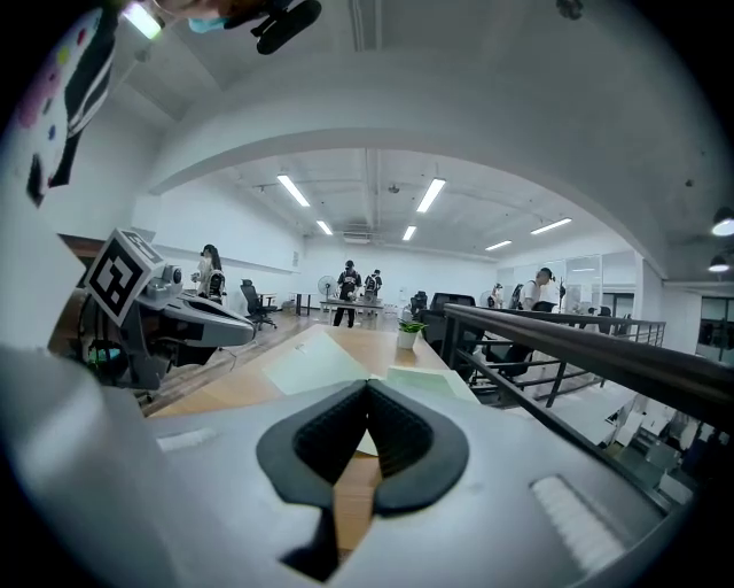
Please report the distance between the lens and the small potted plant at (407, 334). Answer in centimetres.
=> 91.8 cm
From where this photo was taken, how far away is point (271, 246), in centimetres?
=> 475.0 cm
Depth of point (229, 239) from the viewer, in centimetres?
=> 320.7 cm
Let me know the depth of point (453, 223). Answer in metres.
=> 5.370 m
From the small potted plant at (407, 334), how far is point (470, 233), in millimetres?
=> 6512 mm
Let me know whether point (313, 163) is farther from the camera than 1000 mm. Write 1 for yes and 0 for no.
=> 1
